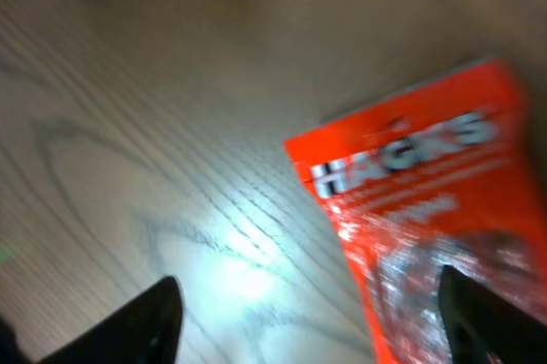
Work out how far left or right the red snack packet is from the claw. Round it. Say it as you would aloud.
right five centimetres

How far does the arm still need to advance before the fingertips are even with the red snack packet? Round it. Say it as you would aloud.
eight centimetres

